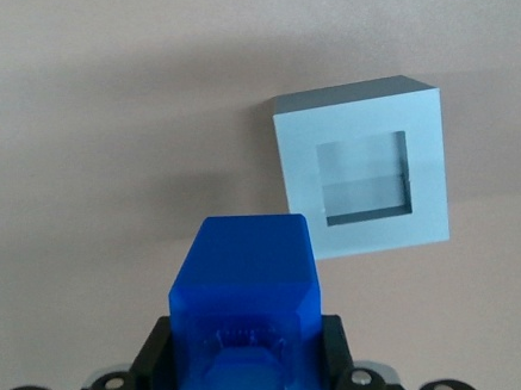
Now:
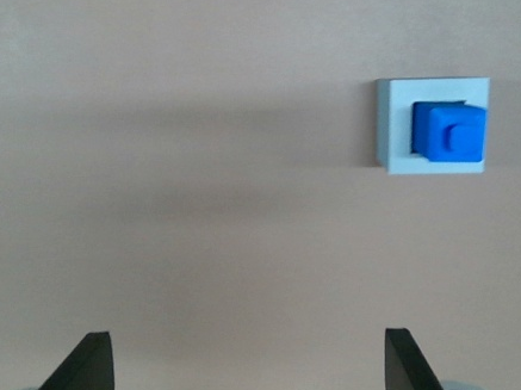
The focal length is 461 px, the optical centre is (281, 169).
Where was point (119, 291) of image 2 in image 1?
out of view
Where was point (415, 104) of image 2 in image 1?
[325, 148]
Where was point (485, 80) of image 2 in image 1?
[437, 94]
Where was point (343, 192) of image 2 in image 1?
hidden
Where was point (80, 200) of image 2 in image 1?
out of view
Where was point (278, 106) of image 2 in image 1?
[136, 158]
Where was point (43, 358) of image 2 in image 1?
out of view
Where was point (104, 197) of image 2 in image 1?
out of view
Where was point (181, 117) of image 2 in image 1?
out of view
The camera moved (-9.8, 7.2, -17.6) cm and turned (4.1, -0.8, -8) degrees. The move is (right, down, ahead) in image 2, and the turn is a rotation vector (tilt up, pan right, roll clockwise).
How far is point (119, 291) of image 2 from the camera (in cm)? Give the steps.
Match in image 1: out of view, so can't triangulate
Depth by eye ≈ 57.3 cm
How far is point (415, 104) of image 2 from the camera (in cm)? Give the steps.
Match in image 1: (325, 148)
Lens distortion: small
With the camera's turn undone = (325, 148) rotated by (-4.1, 0.8, 8) degrees = (332, 188)
Disparity in y = 188 - 104 = 84 px
Pixels from centre = 188 - 169 = 19 px
Depth = (focal length × move down - pixels from centre × move ahead) / disparity = (461 × 7.2 - 19 × (-17.6)) / 84 = (3319.2 - (-334.4)) / 84 = 3653.6 / 84 = 43.5 cm
